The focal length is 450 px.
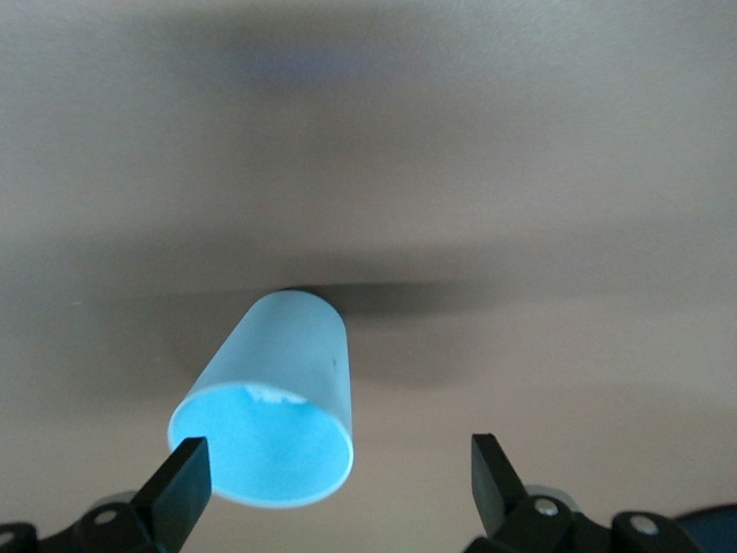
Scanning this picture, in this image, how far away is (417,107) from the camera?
189 millimetres

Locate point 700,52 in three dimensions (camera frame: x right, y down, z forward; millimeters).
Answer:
(129, -89, 174)

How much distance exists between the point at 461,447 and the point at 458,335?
3.74 inches

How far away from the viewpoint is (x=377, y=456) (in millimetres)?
307

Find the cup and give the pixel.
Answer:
[278, 403]

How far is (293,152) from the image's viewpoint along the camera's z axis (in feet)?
0.66

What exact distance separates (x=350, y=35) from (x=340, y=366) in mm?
141

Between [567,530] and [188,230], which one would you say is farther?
[188,230]

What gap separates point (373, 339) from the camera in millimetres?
254

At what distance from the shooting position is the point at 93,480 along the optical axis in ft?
1.11

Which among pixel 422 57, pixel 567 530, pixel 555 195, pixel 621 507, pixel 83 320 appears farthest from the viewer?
pixel 621 507

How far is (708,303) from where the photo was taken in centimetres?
23.2

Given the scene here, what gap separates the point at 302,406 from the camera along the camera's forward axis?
24.3cm

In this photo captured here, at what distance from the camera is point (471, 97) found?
0.611 ft

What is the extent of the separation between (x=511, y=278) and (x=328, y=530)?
0.26 metres

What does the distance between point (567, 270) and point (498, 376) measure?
0.253 ft

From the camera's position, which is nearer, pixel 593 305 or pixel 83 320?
pixel 593 305

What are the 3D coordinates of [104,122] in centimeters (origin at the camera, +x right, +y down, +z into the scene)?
(-12.0, -7.0, 19.8)
